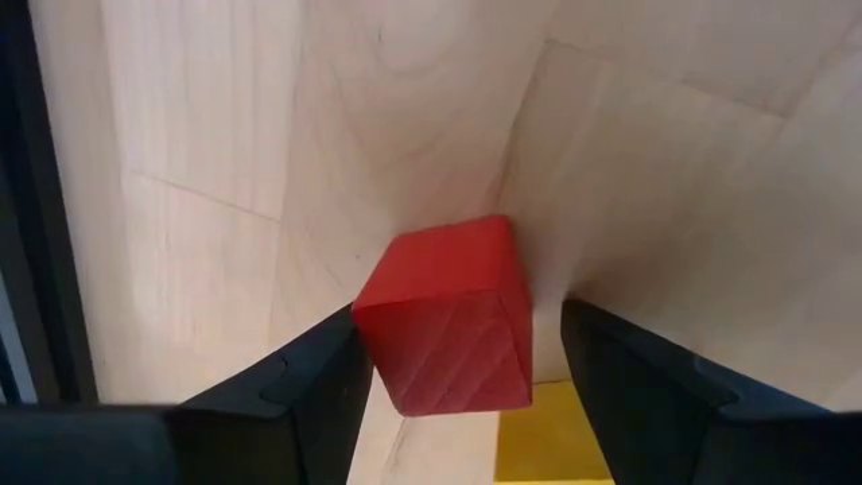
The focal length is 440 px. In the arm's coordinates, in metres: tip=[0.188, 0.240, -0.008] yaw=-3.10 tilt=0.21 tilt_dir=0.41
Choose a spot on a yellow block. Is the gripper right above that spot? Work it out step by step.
Yellow block: at (548, 453)
Spot straight below the gripper: (474, 322)
Error right in the image ≈ 0.020 m
Error up in the image ≈ -0.024 m
Image right, in the arm's axes = (cos(yaw), sin(yaw)) = (cos(-3.10), sin(-3.10)) = (-0.999, -0.042)
Image up, in the arm's axes = (-sin(yaw), cos(yaw)) = (0.042, -0.999)
Move = error right × image right + error up × image up = 0.020 × (-0.999, -0.042) + (-0.024) × (0.042, -0.999) = (-0.021, 0.023) m
New position = tip + move = (0.188, 0.240) + (-0.021, 0.023) = (0.167, 0.263) m
Length of the move = √((-0.021)² + 0.023²) = 0.031 m
Lined up (within 0.02 m)? 0.031 ≥ 0.02, so no
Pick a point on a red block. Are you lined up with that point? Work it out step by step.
Red block: at (441, 305)
Spot straight below the gripper: (474, 322)
Error right in the image ≈ -0.004 m
Error up in the image ≈ 0.020 m
Image right, in the arm's axes = (cos(yaw), sin(yaw)) = (cos(-3.10), sin(-3.10)) = (-0.999, -0.042)
Image up, in the arm's axes = (-sin(yaw), cos(yaw)) = (0.042, -0.999)
Move = error right × image right + error up × image up = -0.004 × (-0.999, -0.042) + 0.020 × (0.042, -0.999) = (0.005, -0.020) m
New position = tip + move = (0.188, 0.240) + (0.005, -0.020) = (0.193, 0.220) m
Length of the move = √(0.005² + (-0.020)²) = 0.021 m
Lined up (within 0.02 m)? 0.021 ≥ 0.02, so no
